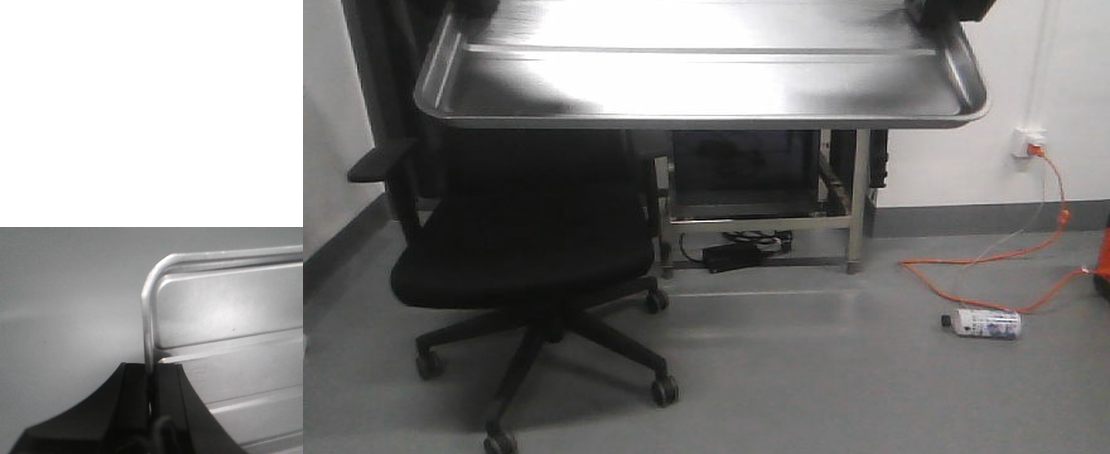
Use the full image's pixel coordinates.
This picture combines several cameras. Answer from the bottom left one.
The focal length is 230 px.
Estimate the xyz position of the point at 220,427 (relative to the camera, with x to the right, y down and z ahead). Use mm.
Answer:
(22, 29, 70)

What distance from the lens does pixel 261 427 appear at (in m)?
0.17

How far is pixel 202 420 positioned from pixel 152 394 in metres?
0.03

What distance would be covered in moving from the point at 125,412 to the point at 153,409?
1.3 centimetres

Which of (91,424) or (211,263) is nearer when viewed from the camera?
(91,424)

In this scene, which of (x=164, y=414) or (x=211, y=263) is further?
(x=211, y=263)

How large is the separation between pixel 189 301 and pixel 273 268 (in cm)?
5.6

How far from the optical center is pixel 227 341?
0.500 ft

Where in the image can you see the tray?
(227, 321)

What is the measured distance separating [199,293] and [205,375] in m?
0.05

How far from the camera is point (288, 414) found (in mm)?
171

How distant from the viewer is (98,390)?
0.289 ft

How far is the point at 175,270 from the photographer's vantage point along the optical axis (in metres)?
0.13

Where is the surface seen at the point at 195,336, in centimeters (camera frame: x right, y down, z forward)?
(3.1, 0.4, 14.7)

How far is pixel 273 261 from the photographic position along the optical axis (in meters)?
0.14

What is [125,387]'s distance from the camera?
9.4cm

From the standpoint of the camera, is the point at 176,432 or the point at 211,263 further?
the point at 211,263

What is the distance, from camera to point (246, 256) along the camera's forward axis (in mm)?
137
